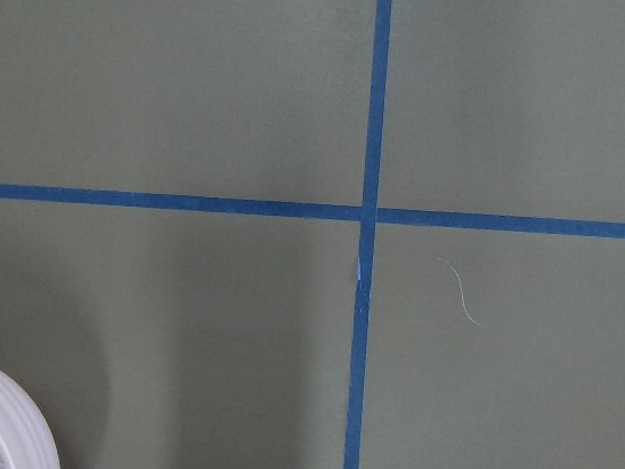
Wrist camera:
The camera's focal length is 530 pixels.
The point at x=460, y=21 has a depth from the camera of 353 mm.
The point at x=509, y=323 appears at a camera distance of 342 mm.
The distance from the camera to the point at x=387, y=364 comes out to 348 mm.
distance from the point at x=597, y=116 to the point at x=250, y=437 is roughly 314 mm
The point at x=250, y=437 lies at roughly 355 mm from the camera.
